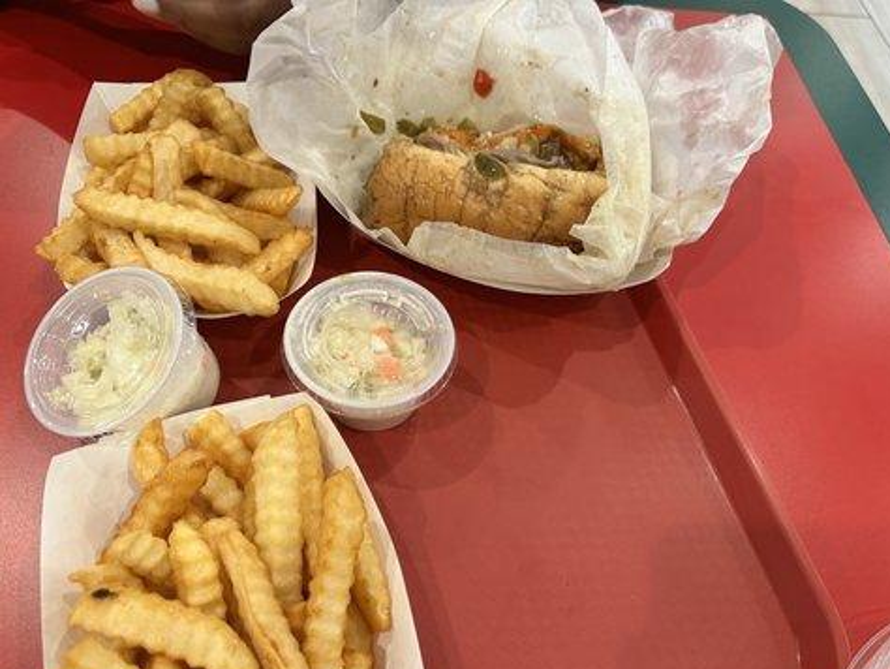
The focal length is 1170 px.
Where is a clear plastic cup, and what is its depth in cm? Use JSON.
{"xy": [158, 380], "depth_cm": 49.5}
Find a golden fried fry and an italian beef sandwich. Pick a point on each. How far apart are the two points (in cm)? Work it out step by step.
Golden fried fry: at (333, 594), depth ~ 44.0 cm
Italian beef sandwich: at (487, 181), depth ~ 57.7 cm
Gap across the image ~ 18.7 cm
Depth gap = 57.7 - 44.0 = 13.7 cm
Total distance = sqrt(gap across the image**2 + depth gap**2) = sqrt(18.7**2 + 13.7**2) = 23.2 cm
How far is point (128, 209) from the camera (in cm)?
52.4
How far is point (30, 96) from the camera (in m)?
0.64
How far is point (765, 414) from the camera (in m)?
0.57
